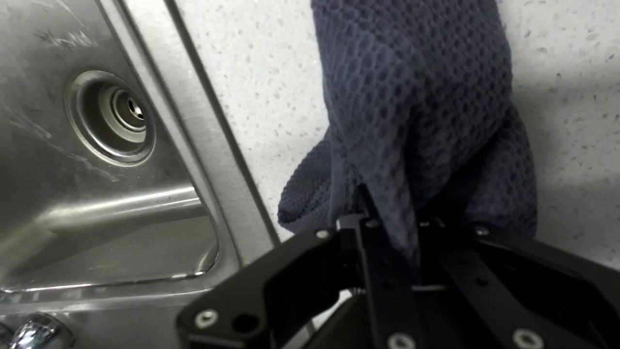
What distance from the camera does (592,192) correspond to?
7.48 inches

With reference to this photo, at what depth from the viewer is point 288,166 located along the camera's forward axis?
228mm

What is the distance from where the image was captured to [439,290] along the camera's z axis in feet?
0.315

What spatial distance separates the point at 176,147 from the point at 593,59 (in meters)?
0.240

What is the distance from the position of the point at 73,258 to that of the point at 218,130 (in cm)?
31.8

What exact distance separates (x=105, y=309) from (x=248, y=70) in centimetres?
29.8

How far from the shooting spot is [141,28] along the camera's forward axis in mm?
205

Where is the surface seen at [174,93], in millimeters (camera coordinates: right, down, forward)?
(-86, -48, 220)

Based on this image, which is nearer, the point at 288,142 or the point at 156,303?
the point at 288,142

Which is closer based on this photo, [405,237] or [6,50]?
[405,237]

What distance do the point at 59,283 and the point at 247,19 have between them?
36.2 centimetres

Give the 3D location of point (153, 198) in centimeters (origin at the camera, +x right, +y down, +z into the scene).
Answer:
(-19.1, 3.3, 42.3)

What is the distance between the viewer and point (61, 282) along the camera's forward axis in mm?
377

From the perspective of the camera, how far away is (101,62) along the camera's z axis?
0.379 metres

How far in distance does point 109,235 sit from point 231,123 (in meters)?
0.310

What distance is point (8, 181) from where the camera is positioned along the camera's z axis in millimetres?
473

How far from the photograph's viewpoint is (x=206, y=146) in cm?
23.3

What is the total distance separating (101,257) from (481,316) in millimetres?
424

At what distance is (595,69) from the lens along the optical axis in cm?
16.3

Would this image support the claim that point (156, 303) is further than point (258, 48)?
Yes

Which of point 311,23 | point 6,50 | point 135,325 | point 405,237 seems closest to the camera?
point 405,237

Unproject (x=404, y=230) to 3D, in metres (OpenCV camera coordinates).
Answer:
(0.029, 0.019, 0.114)

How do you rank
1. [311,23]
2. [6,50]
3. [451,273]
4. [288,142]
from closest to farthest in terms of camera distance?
[451,273]
[311,23]
[288,142]
[6,50]
